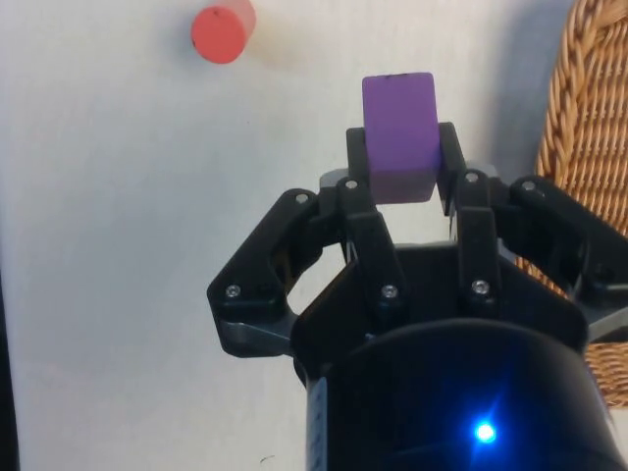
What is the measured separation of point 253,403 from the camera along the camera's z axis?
521 millimetres

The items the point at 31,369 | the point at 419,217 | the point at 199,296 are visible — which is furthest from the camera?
the point at 31,369

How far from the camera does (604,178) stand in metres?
0.408

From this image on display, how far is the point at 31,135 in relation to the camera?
0.405m

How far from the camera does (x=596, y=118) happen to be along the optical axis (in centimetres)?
38.9

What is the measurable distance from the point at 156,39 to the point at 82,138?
0.283ft

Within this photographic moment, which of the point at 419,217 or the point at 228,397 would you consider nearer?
the point at 419,217

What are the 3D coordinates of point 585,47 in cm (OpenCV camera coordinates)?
(14.7, -10.8, 32.8)

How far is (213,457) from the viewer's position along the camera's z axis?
0.552 m

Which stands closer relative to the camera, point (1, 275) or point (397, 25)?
point (397, 25)

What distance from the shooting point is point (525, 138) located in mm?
406

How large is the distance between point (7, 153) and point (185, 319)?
0.175 metres

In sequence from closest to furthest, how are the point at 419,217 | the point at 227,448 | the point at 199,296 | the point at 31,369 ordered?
1. the point at 419,217
2. the point at 199,296
3. the point at 31,369
4. the point at 227,448

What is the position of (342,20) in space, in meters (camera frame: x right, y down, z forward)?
(0.017, -0.139, 0.369)

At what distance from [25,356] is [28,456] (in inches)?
4.69

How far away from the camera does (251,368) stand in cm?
50.2

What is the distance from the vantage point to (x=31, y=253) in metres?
0.448

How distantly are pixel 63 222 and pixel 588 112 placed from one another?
1.207ft

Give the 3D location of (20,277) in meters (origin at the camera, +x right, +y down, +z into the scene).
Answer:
(-0.225, 0.024, 0.458)

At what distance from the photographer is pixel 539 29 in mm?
373

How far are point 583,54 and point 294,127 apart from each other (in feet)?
0.582

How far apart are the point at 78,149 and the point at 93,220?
5.4 cm
